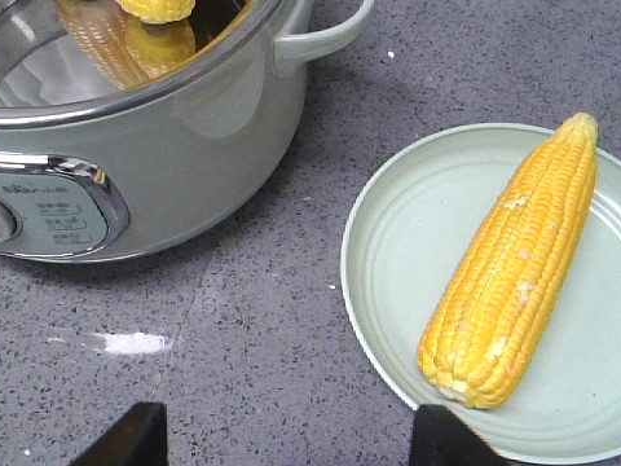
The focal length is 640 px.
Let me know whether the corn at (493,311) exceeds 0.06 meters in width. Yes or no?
No.
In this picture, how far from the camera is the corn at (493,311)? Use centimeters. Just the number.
31.2
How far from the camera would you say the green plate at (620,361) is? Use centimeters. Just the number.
34.6
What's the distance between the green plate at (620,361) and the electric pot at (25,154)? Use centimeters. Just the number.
31.0
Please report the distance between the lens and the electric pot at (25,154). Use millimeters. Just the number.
259
